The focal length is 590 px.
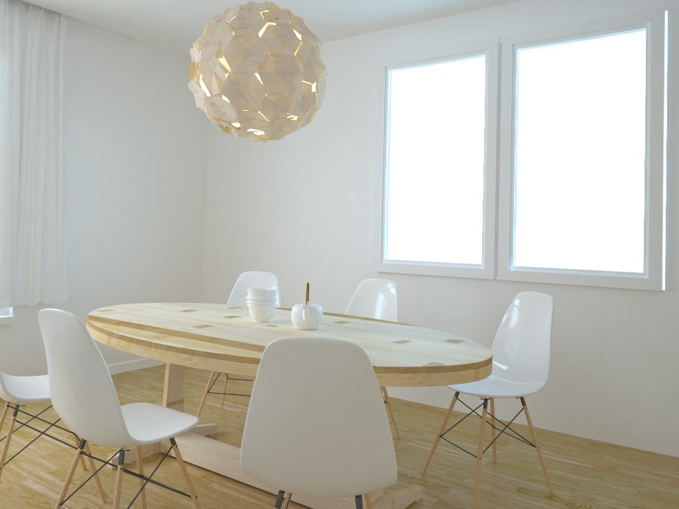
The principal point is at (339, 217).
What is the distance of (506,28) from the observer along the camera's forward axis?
12.6 ft

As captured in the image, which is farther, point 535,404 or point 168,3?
point 168,3

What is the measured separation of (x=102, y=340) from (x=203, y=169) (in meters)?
3.06

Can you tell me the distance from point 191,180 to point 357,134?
5.68ft

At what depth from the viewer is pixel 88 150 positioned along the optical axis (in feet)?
14.8

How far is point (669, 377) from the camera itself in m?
3.23

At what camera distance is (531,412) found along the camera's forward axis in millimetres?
3653

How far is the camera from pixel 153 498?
2.54m

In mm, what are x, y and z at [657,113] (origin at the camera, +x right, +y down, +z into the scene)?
(1772, -579, 3270)

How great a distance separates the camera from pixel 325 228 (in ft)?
15.2

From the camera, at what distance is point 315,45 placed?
2.60 m

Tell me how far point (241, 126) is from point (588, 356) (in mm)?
2425

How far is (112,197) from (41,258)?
2.56 ft

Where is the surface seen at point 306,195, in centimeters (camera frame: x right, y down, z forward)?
(-27, -18, 477)

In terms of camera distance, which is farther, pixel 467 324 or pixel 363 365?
pixel 467 324

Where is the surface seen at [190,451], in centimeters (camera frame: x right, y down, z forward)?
(-74, 116, 291)

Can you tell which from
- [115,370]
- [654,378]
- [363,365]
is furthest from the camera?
[115,370]

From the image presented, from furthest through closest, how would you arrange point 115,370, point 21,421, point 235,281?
point 235,281 > point 115,370 > point 21,421

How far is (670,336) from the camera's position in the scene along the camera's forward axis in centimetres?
323

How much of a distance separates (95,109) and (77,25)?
0.63m

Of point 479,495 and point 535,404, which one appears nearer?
point 479,495

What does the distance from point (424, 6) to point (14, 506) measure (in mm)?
3571

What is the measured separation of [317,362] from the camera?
148 centimetres
